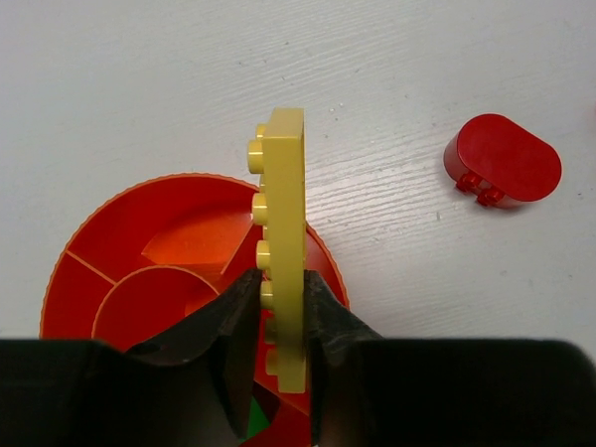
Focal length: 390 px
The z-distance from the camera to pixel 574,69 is 26.2 centimeters.
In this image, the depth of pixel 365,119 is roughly 27.5 centimeters.
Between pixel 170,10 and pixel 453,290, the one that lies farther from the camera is pixel 170,10.
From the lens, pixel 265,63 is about 28.7 centimeters away.
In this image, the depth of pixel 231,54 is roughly 29.1 centimeters.
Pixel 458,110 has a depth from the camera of 26.8 centimeters.
